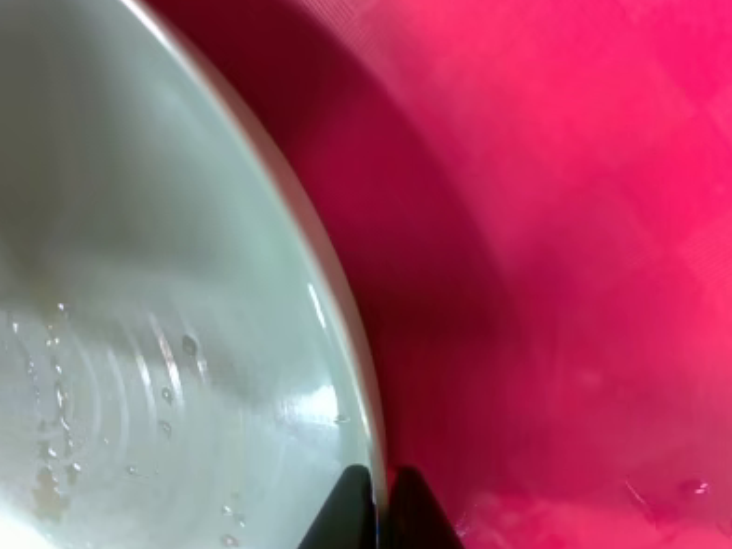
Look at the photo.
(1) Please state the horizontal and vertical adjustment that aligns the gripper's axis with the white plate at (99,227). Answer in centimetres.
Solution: 5.0 centimeters to the left, then 3.4 centimeters up
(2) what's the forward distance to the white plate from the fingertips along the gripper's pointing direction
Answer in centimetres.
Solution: 2.7 centimeters
